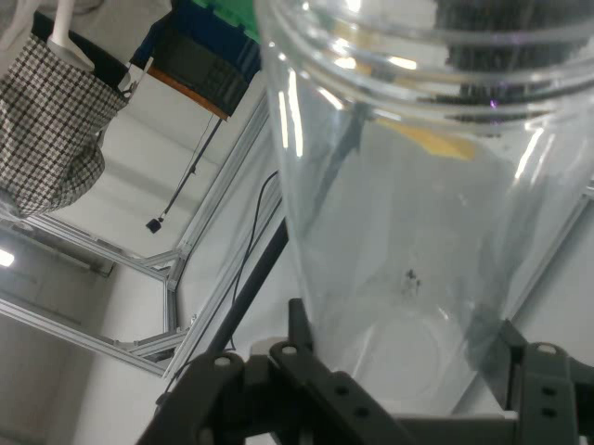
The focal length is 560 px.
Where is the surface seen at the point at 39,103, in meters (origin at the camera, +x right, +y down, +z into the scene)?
(-0.787, -0.364, 1.734)

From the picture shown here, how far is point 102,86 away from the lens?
5.845 feet

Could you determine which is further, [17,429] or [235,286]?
[17,429]

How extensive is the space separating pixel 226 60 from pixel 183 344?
1240 mm

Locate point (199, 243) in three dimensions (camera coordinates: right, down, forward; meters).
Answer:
(-0.524, 0.115, 3.004)

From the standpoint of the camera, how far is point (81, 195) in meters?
1.948

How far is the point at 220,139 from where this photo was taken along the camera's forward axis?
3.222m

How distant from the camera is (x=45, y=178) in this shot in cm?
182.3

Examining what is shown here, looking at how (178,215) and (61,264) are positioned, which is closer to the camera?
(178,215)

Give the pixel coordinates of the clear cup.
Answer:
(419, 232)

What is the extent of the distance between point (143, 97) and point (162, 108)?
11.5 centimetres

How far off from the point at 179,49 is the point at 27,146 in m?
0.899

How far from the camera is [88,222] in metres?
3.214

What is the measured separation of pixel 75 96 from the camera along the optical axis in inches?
68.96

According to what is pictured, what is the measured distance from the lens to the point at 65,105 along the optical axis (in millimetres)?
1749

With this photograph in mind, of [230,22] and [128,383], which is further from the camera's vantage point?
[128,383]

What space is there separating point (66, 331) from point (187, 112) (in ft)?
4.757

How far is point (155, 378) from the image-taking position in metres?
2.232
